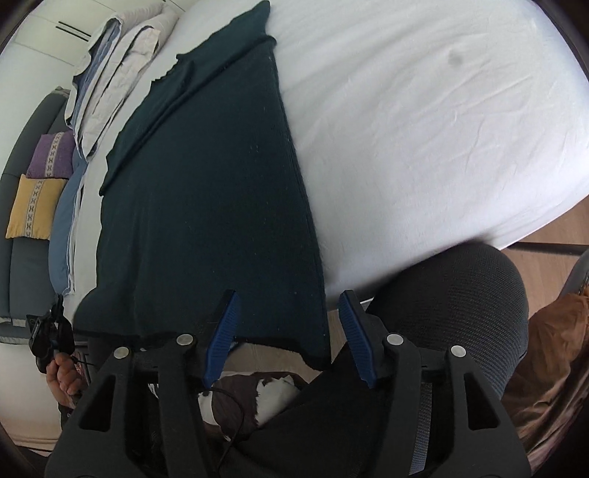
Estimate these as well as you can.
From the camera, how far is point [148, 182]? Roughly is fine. 0.27 m.
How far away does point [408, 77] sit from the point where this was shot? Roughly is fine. 0.11 m.
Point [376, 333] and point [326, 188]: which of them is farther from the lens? Point [326, 188].
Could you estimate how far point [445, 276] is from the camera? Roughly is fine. 0.11 m.
